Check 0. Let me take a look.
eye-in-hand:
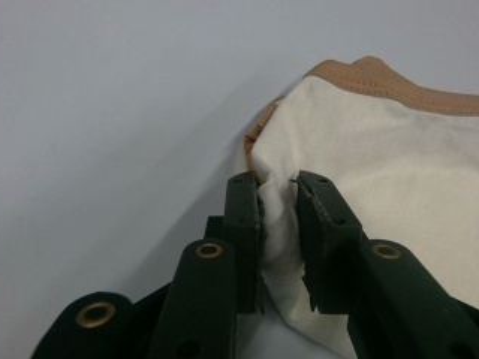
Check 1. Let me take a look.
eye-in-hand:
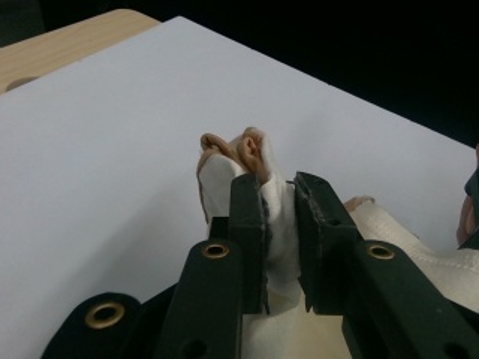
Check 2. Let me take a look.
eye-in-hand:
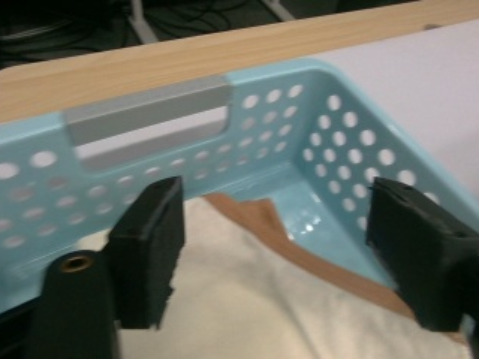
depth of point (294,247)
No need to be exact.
approximately 19 cm

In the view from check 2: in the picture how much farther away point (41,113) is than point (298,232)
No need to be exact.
approximately 7 cm

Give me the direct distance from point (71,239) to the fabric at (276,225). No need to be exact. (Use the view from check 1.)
approximately 19 cm

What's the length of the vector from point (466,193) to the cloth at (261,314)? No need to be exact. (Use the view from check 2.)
approximately 12 cm

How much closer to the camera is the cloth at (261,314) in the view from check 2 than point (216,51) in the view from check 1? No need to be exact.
27 cm

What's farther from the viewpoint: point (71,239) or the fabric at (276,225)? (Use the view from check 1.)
point (71,239)

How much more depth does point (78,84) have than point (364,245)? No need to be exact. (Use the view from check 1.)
approximately 27 cm

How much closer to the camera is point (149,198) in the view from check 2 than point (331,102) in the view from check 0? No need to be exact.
2 cm

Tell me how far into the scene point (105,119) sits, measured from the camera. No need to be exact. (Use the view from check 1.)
approximately 31 cm

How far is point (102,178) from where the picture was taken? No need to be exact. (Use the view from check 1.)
approximately 27 cm

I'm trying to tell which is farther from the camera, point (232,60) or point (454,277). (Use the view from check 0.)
point (232,60)

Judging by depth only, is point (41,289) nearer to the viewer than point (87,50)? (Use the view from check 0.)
yep

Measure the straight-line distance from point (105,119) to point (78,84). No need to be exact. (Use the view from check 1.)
approximately 6 cm

